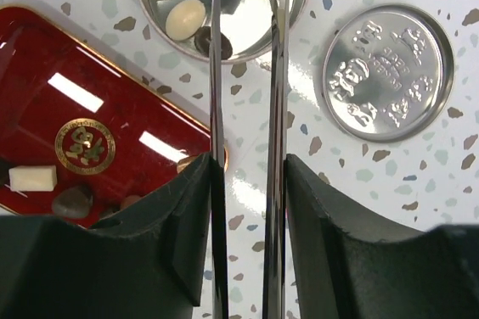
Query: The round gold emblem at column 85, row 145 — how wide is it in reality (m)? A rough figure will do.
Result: I'd estimate 0.06 m.
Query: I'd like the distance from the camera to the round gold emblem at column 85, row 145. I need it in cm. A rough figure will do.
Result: I'd estimate 32 cm.
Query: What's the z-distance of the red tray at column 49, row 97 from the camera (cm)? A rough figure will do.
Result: Estimated at 30 cm.
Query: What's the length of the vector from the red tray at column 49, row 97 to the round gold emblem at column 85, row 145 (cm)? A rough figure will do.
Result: Around 5 cm.
